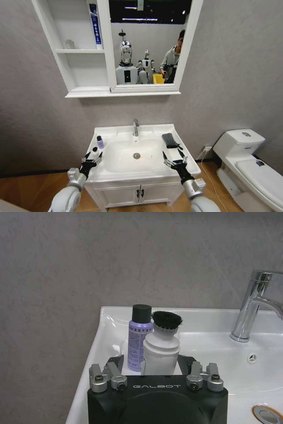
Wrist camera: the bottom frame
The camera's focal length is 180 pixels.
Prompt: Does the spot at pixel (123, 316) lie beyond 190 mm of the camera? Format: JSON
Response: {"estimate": true}

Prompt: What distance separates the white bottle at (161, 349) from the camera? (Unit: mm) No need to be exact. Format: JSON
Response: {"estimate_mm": 172}

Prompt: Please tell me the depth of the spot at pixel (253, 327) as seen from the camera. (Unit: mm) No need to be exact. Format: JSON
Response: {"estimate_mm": 527}

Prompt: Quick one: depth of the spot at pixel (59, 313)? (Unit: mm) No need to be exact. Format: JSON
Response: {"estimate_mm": 475}

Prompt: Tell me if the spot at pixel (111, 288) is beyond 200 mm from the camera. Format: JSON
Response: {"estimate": true}

